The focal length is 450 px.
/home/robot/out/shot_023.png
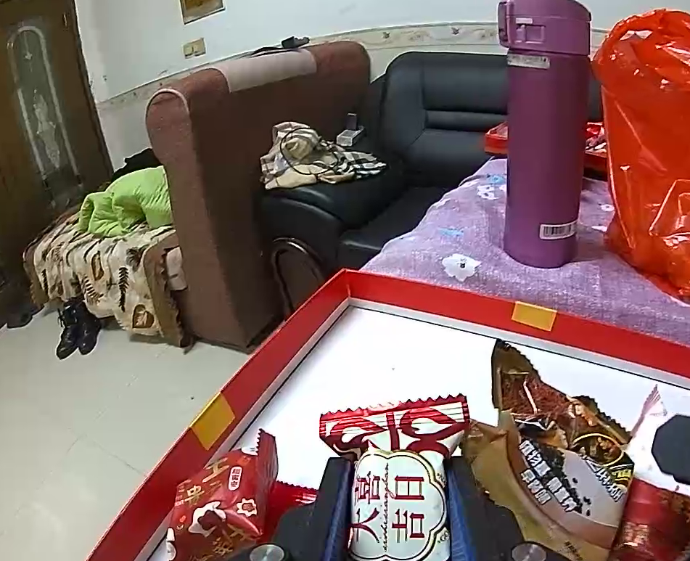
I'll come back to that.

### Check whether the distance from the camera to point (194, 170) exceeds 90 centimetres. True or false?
true

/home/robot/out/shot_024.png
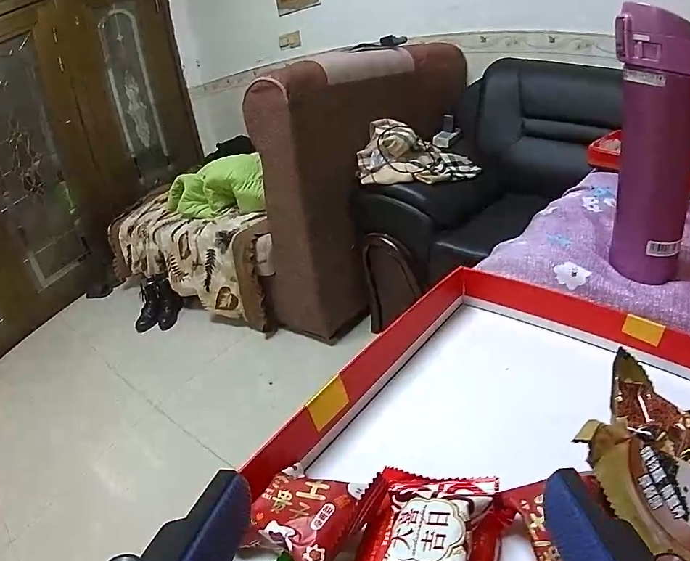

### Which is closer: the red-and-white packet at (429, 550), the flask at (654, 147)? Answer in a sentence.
The nearer one is the red-and-white packet.

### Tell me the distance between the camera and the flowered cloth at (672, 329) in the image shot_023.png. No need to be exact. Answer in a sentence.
The depth is 24 centimetres.

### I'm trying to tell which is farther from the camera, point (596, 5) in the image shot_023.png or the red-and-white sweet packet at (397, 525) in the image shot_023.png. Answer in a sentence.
Point (596, 5) in the image shot_023.png, it's more distant.

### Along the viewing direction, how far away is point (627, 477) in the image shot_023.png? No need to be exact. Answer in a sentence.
That's 13 centimetres.

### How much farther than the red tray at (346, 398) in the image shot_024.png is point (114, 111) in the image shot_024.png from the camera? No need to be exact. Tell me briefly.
235 centimetres.

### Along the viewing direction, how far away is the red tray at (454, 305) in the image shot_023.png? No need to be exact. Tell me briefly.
27 centimetres, roughly.

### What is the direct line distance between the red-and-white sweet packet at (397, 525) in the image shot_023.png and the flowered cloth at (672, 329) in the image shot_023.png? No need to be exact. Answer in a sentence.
My estimate is 25 centimetres.

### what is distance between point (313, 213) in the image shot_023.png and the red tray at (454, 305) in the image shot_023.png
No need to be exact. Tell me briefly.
Approximately 103 centimetres.

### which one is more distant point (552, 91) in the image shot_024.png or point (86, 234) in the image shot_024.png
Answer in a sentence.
Point (86, 234) in the image shot_024.png is further.

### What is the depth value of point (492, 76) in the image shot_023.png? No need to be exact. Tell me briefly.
140 centimetres, roughly.

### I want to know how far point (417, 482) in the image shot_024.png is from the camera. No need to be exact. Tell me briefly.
Close to 16 centimetres.

